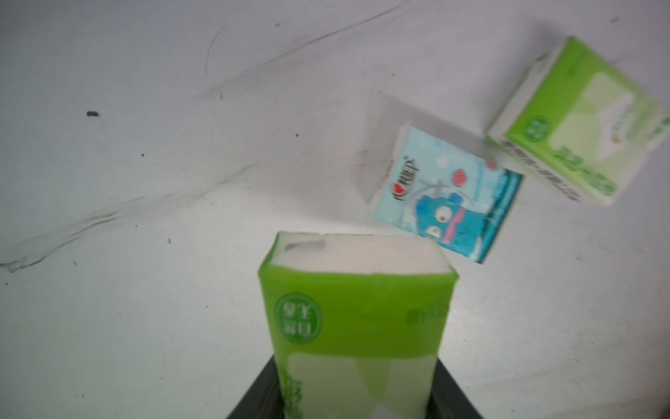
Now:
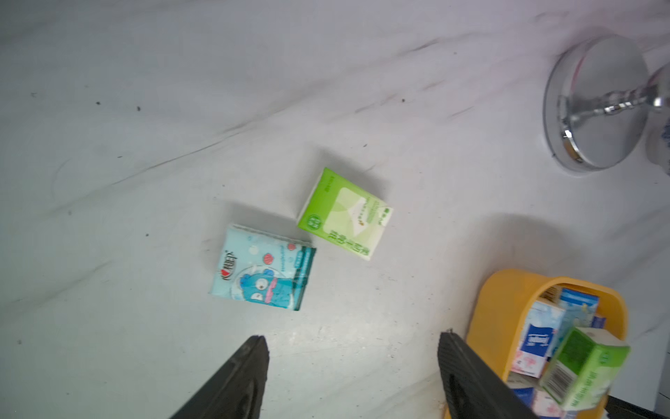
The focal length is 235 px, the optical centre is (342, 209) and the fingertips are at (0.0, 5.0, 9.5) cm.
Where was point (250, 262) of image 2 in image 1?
[434, 180]
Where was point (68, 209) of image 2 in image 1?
[220, 91]
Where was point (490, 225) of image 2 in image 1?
out of view
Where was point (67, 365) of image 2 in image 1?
[207, 276]
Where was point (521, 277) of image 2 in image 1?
out of view
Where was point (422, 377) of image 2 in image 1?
[613, 399]
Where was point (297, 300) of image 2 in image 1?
[485, 248]
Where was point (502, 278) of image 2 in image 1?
out of view
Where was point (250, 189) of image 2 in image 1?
[426, 82]
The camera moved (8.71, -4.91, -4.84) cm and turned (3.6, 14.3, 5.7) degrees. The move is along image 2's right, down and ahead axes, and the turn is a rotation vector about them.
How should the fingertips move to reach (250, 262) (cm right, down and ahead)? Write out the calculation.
In image 1: (434, 180)
Lens distortion: small
Without the rotation = (434, 180) rotated by (-3.6, -14.3, -5.7) degrees = (369, 191)
Disparity in x = 369 - 250 = 119 px
Pixels from centre = 369 - 342 = 27 px
Depth = (focal length × move right - pixels from centre × move ahead) / disparity = (235 × 8.71 - 27 × (-4.84)) / 119 = (2046.85 - (-130.68)) / 119 = 2177.53 / 119 = 18.3 cm
Right of the camera ≈ -7.2 cm
Down from the camera ≈ 3.9 cm
From the fingertips = (right, down, depth) - fingertips = (-7.2, 3.9, 18.3) - (0.0, 5.0, 9.5) = (-7.2, -1.1, 8.8) cm
Would closing now pinch that exact spot? no
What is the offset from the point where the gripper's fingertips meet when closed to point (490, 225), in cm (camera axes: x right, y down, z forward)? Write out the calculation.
In image 1: out of view, so can't triangulate
Estimated depth ≈ 27.6 cm
Right of the camera = (x - centre x) × depth / focal length = (490 - 342) × 27.6 / 235 = 17.4 cm
Down from the camera = (y - centre y) × depth / focal length = (225 - 209) × 27.6 / 235 = 1.9 cm
From the fingertips = (right, down, depth) - fingertips = (17.4, 1.9, 27.6) - (0.0, 5.0, 9.5) = (17.4, -3.1, 18.1) cm
Would closing now pinch that exact spot? no
